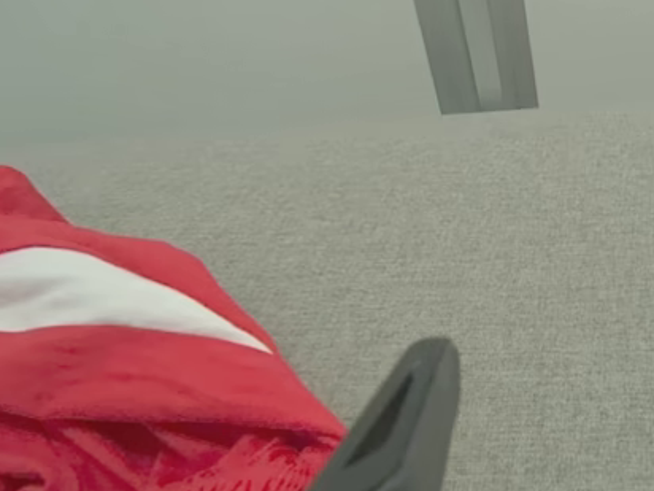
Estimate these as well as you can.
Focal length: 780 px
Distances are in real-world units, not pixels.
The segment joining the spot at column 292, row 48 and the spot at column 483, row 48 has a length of 17.4 centimeters.
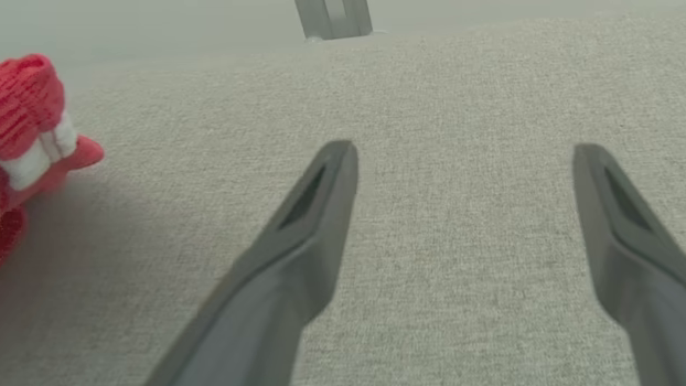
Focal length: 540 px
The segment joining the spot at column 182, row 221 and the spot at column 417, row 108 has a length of 13.7 centimeters.
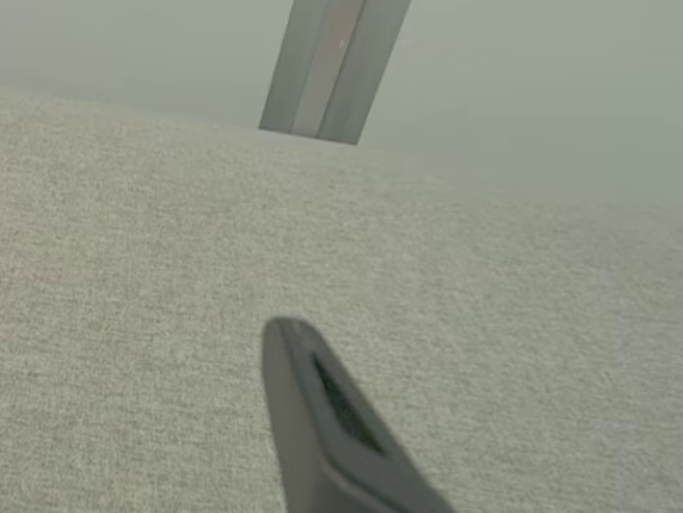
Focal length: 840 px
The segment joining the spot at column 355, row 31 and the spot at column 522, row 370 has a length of 52.3 centimeters.
